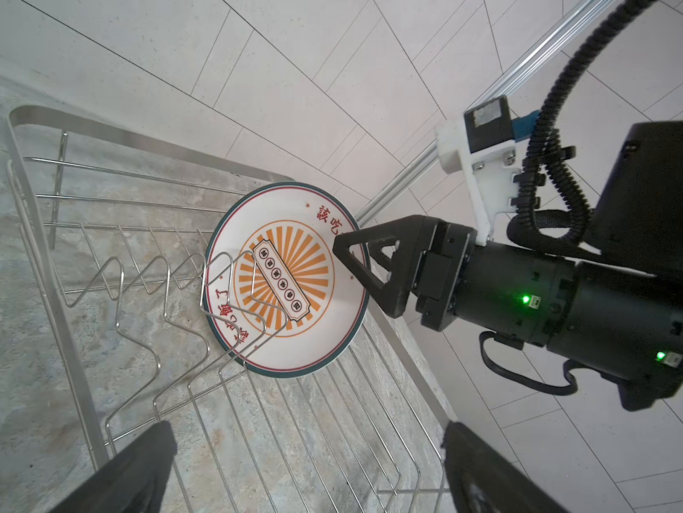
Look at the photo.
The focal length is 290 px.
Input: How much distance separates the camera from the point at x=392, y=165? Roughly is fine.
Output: 0.79 metres.
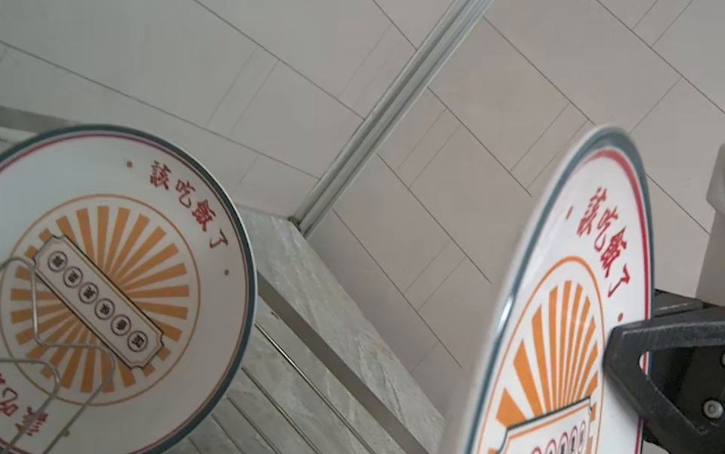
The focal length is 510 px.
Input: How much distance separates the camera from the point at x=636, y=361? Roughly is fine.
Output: 0.17 metres.
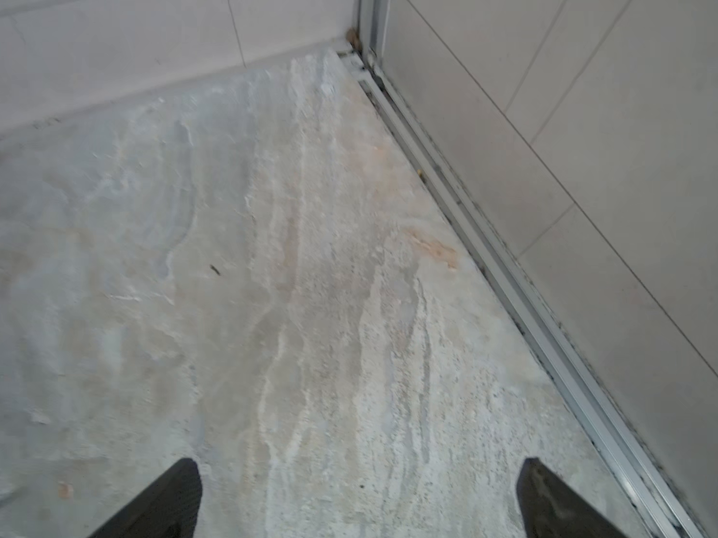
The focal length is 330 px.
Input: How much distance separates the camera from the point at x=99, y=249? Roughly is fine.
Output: 0.27 metres.
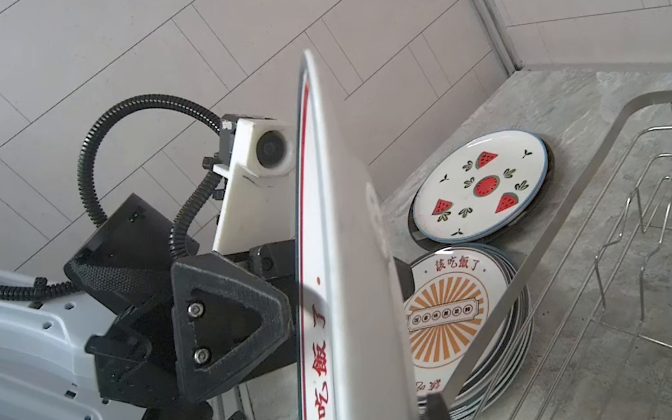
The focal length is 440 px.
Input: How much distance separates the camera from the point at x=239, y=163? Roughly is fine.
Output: 0.27 metres.
